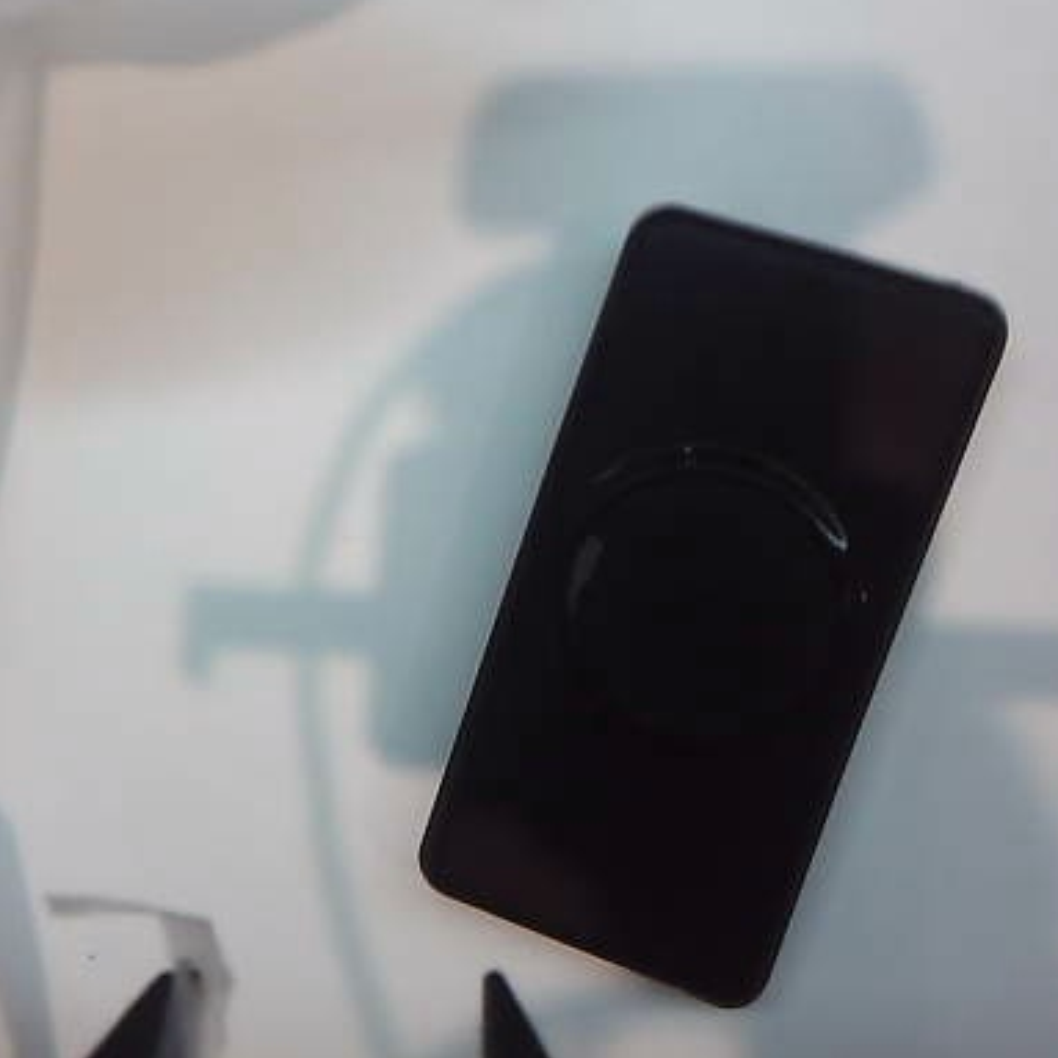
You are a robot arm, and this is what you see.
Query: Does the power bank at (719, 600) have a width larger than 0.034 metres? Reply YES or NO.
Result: YES
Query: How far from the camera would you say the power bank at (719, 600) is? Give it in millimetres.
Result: 234 millimetres
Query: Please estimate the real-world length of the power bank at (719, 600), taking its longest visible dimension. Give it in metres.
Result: 0.142 metres
